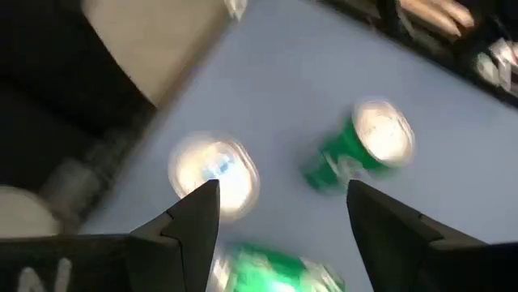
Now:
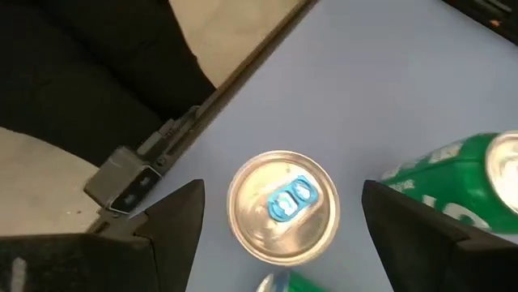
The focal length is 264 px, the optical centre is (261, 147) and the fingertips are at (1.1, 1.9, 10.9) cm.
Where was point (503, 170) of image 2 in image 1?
[369, 128]
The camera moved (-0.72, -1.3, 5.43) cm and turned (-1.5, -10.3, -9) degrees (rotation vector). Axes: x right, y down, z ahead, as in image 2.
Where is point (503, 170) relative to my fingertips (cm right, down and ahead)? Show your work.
In image 1: (369, 128)
Lens distortion: small
Without the rotation = (369, 128) rotated by (1.5, 10.3, 9) degrees = (432, 142)
Disparity in x = 432 − 503 = -71 px
Pixels from centre = 432 − 261 = 171 px
Depth = (focal length × move right − pixels from centre × move ahead) ÷ disparity = (264 × (-0.72) − 171 × 5.43) ÷ (-71) = (-190.08 − 928.53) ÷ (-71) = -1118.61 ÷ (-71) = 15.8 cm
Right of the camera ≈ 14.7 cm
Down from the camera ≈ 1.4 cm
From the fingertips = (right, down, depth) − fingertips = (14.7, 1.4, 15.8) − (1.1, 1.9, 10.9) = (13.6, -0.5, 4.9) cm
Would the fingertips close on that exact spot? no
